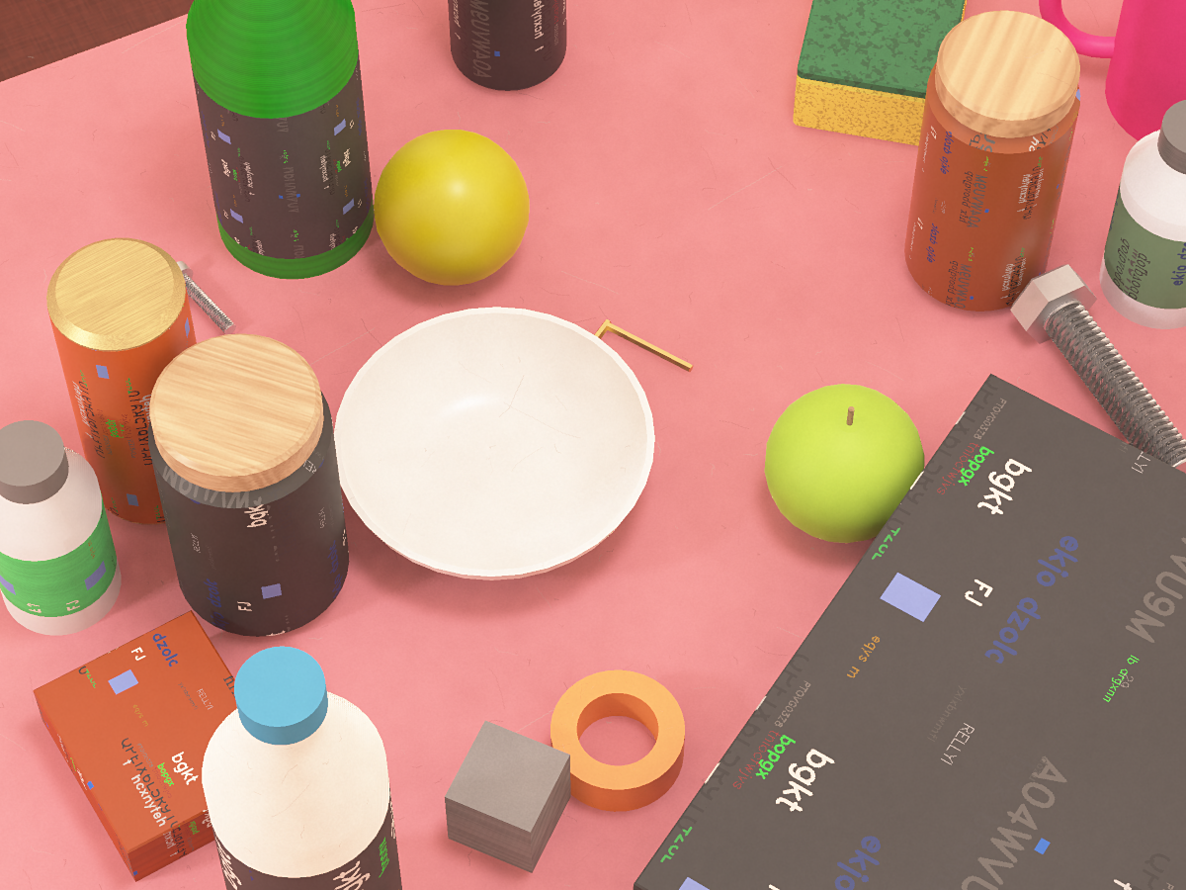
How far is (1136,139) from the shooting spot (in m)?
1.39

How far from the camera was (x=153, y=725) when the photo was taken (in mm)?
1198

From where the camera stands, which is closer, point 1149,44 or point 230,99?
point 230,99

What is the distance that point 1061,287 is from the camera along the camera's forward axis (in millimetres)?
1307

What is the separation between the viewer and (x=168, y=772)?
3.895 feet

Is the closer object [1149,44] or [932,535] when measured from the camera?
[932,535]

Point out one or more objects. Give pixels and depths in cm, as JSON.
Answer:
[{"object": "hex key", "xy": [641, 344], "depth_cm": 132.6}]

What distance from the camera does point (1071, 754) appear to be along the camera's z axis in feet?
3.81

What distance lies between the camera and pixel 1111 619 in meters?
1.19

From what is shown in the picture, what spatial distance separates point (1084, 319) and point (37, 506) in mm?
445

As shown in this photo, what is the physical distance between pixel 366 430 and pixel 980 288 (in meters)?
0.27

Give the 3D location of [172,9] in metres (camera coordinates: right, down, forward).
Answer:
(-0.334, -0.346, 2.458)

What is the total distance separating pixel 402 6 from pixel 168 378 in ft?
1.07

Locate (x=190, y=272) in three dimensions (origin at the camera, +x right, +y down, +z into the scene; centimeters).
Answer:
(-17.5, -7.5, 134.2)

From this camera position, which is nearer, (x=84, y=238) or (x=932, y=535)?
(x=932, y=535)

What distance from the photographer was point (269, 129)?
4.136ft

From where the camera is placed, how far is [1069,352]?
1308 mm

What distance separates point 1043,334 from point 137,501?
0.39 meters
